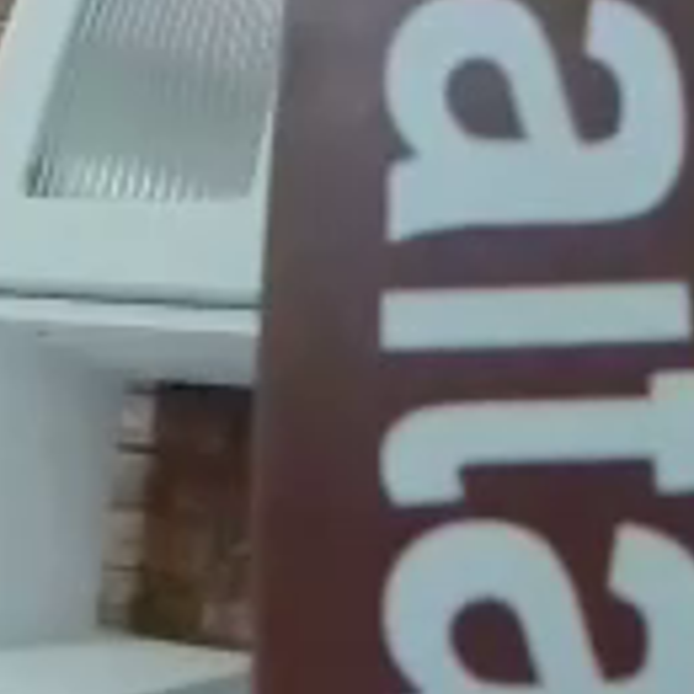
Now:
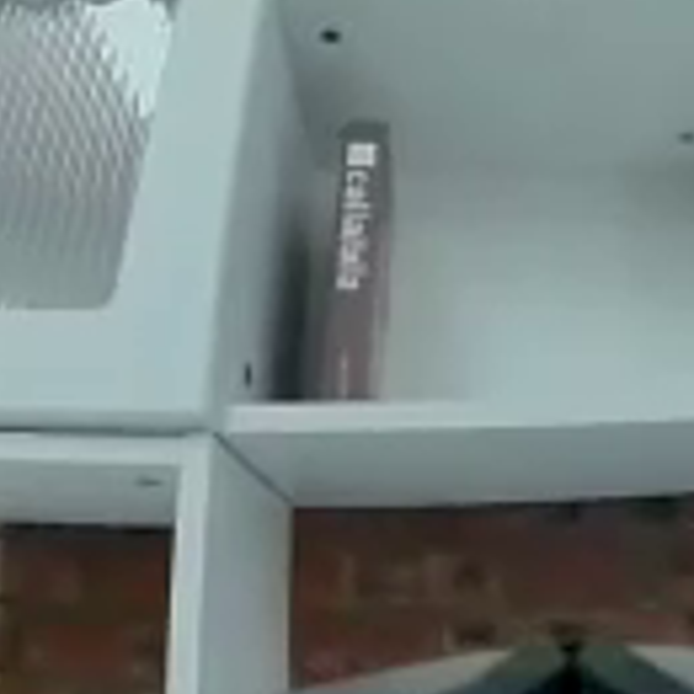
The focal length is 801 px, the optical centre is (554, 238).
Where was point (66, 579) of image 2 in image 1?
[213, 433]
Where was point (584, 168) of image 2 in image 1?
out of view
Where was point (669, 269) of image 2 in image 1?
out of view
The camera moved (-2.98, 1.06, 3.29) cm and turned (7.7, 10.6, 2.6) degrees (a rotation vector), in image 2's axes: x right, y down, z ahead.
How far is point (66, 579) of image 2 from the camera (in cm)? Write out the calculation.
Same point in image 1: (213, 433)
Lens distortion: too large to triangulate
Depth: about 60.2 cm
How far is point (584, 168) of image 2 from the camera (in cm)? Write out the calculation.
Same point in image 1: out of view, so can't triangulate
Depth: about 76.8 cm
